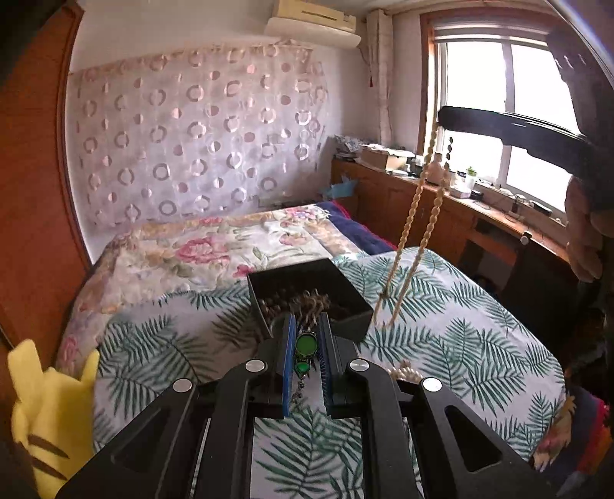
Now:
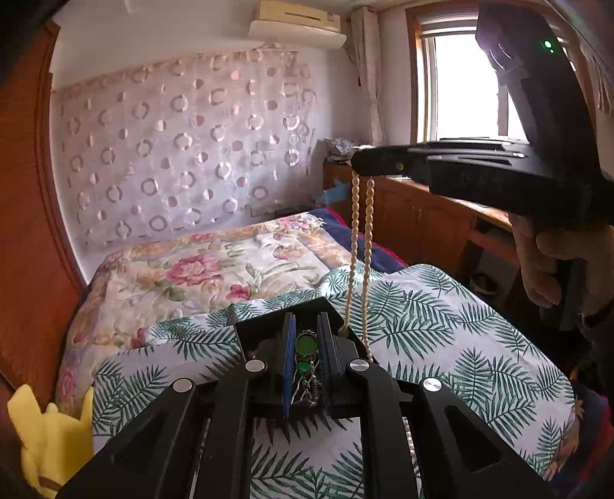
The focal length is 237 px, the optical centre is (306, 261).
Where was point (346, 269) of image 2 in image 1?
[349, 256]
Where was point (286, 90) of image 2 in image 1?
[299, 86]
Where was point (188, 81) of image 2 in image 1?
[204, 72]
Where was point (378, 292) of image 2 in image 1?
[376, 265]
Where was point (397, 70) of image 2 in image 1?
[409, 73]
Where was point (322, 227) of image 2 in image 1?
[328, 218]
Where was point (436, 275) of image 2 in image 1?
[431, 257]
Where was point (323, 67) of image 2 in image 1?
[337, 66]
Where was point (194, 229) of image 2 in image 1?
[202, 215]
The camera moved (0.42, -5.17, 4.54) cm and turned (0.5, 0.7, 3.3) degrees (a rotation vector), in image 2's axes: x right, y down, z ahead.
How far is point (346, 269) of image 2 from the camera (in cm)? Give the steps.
Same point in image 1: (349, 256)
Lens distortion: small
With the camera's turn undone = (349, 256) rotated by (-0.5, -0.7, -3.3) degrees = (346, 256)
Parallax in y = 256 - 269 = -13 px
Pixels from centre = 256 - 261 = -5 px
Depth = (focal length * move down - pixels from centre * move ahead) / parallax = (237 * (-5.17) - (-5) * 4.54) / (-13) = (-1225.29 - (-22.7)) / (-13) = -1202.59 / (-13) = 92.5 cm
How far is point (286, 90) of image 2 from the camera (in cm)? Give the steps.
Same point in image 1: (299, 86)
Lens distortion: too large to triangulate
Depth by eye ≈ 164.6 cm
